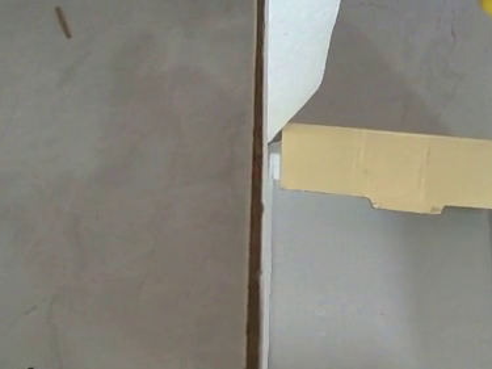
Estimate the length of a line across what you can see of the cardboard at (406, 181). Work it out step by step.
True span ~ 4.2 cm
Edges: (404, 211), (411, 134)
Span in the image = sqrt((411 - 404)**2 + (211 - 134)**2) = 77 px
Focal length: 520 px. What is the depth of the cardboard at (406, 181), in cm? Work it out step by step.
Distance = focal length * true span / span in the image = 520 * 4.2 / 77 = 28.4 cm
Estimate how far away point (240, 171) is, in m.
0.349
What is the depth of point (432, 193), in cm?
26.8
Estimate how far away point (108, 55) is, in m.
0.410
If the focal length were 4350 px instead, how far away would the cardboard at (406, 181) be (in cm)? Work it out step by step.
Distance = focal length * true span / span in the image = 4350 * 4.2 / 77 = 237.3 cm
